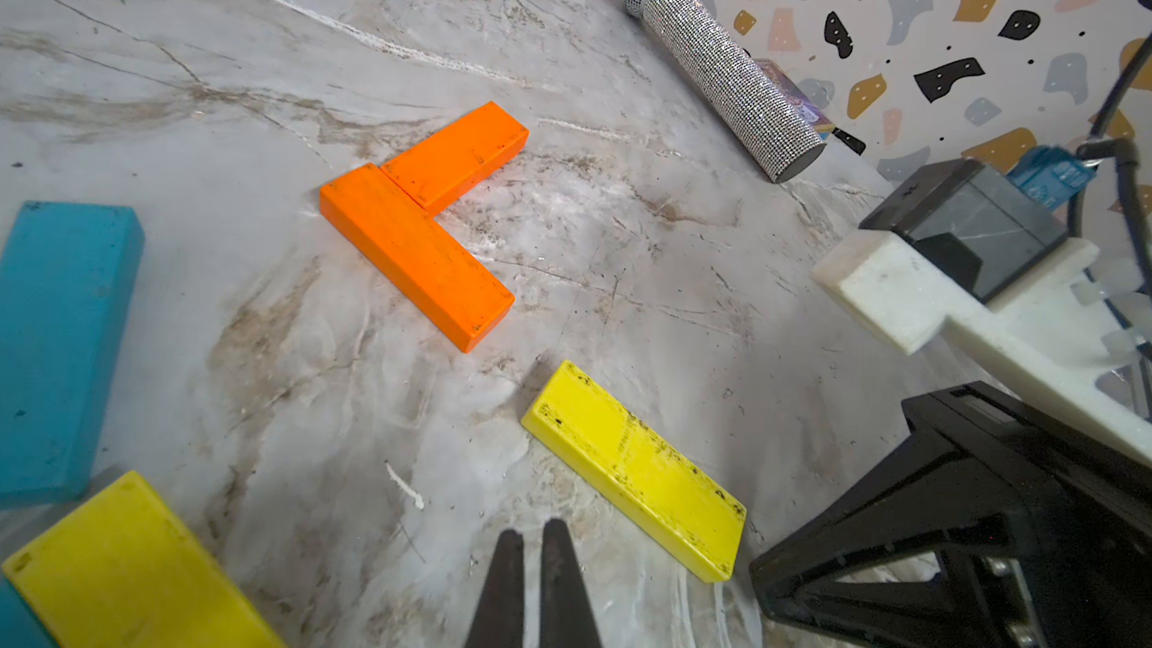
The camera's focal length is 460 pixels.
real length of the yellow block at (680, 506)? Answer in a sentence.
Based on the photo, the length of the yellow block at (680, 506) is estimated at 8.9 cm.
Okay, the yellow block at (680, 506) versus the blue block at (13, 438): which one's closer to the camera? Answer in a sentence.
Of the two, the yellow block at (680, 506) and the blue block at (13, 438), the one nearest the camera is the blue block.
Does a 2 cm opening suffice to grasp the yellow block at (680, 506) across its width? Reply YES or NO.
NO
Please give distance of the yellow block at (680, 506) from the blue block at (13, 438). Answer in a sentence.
The yellow block at (680, 506) and the blue block at (13, 438) sit about 20.3 cm from each other.
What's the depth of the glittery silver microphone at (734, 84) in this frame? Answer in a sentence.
The glittery silver microphone at (734, 84) is at a depth of 34.7 cm.
